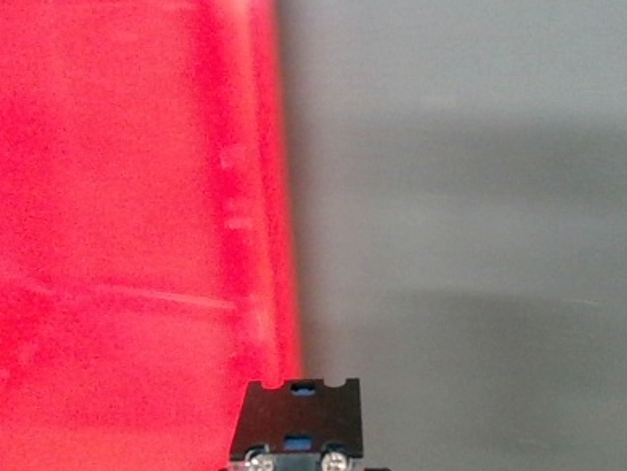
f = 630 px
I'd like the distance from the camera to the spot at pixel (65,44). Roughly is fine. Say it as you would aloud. two hundred seventy-six millimetres
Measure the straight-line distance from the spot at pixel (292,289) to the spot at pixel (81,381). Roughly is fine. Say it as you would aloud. one hundred thirty-four millimetres
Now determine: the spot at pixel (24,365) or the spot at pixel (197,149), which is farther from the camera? the spot at pixel (24,365)
